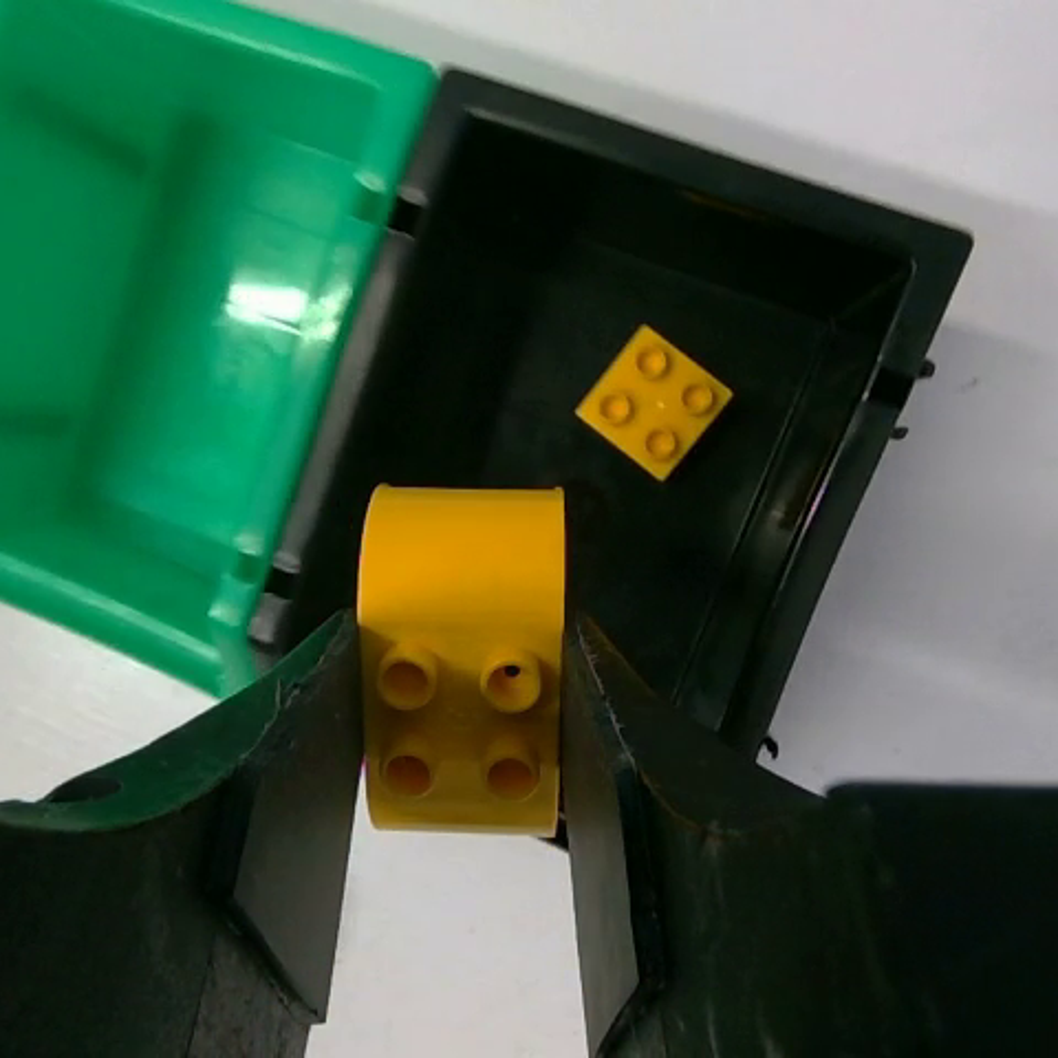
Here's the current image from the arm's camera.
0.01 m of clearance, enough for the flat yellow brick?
No.

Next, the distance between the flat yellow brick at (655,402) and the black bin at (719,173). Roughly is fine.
0.07 m.

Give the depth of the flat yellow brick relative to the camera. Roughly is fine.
0.24 m.

